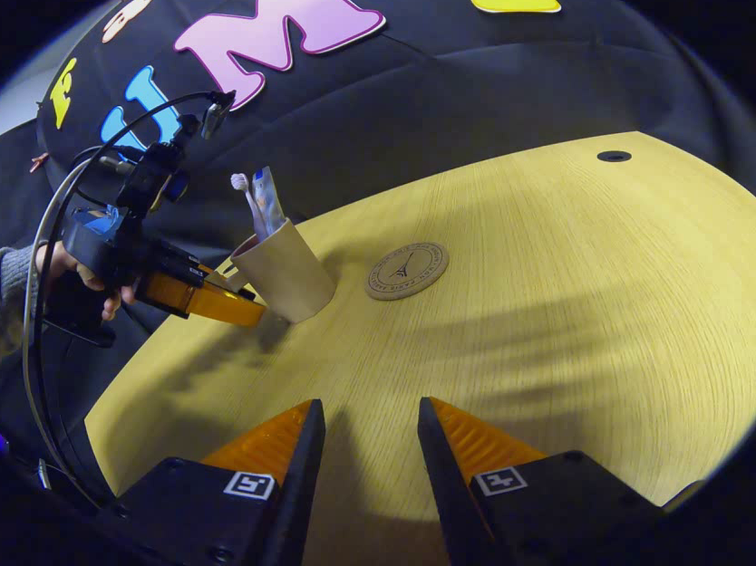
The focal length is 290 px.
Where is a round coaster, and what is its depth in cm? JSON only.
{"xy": [411, 266], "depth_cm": 30.2}
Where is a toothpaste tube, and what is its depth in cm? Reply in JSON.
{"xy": [261, 182], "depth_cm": 28.8}
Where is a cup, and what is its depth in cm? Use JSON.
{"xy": [277, 263], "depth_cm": 29.1}
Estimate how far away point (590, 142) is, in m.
0.337
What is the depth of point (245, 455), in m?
0.089
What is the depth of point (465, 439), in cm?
9.9
